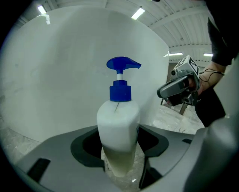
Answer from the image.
Q: Tell me the distance from the viewpoint to point (92, 105).
(A) 306 mm (B) 505 mm (C) 186 mm (D) 113 mm
A: C
Q: Tell me the distance from the viewpoint to point (79, 51).
(A) 71 mm (B) 138 mm
A: B
Q: Tell me the distance from the viewpoint to point (69, 93).
(A) 79 mm (B) 152 mm
A: B
Q: Tell me the distance from the viewpoint to point (140, 76).
(A) 128 mm (B) 244 mm (C) 466 mm
A: B
Q: Tell me the distance from the viewpoint to point (92, 58).
(A) 92 mm (B) 160 mm
A: B
Q: Tell me the distance from the viewpoint to point (108, 74).
(A) 60 mm (B) 188 mm (C) 34 mm (D) 107 mm
A: B
Q: Looking at this photo, what's the depth of point (76, 107)?
(A) 167 mm (B) 311 mm
A: A
